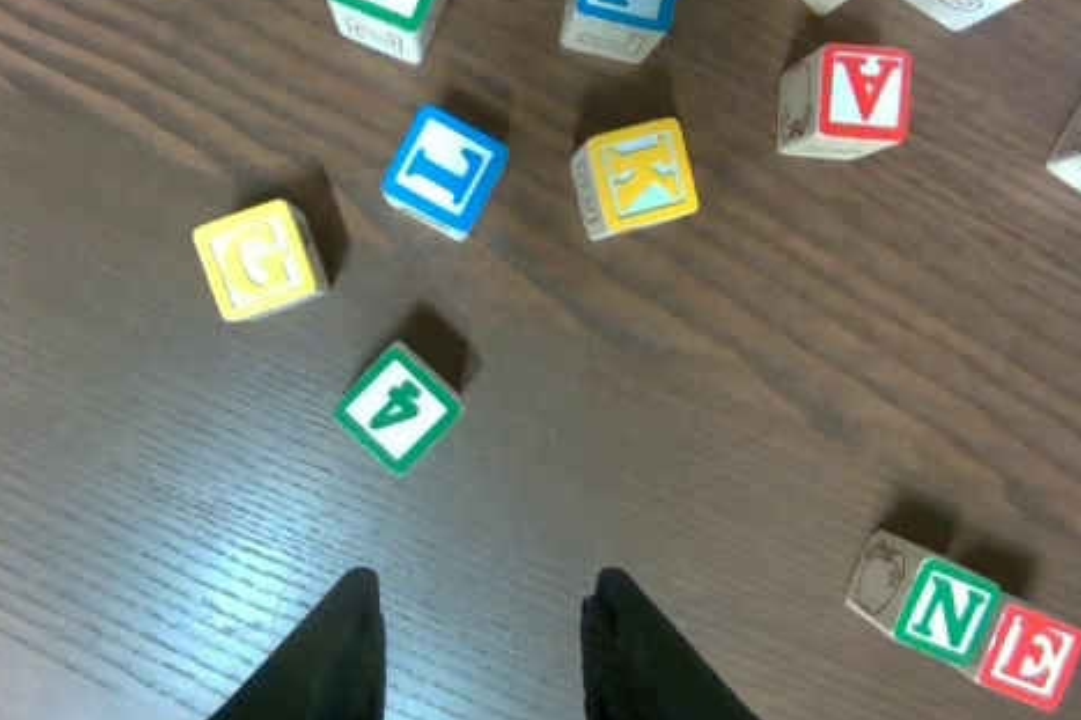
Q1. If the photo were rotated 90 degrees clockwise, would the blue cube at [450, 163] appear above or below the yellow-topped cube at [258, 253]?
A1. below

Q2. Should I advise someone starting from the blue cube at [450, 163] to search to the left in the image for the yellow-topped cube at [258, 253]?
A2. yes

Q3. If you swept your eyes up from the bottom edge of the picture, which of the yellow-topped cube at [258, 253] or the green-topped cube at [396, 413] would you come to first?
A3. the green-topped cube

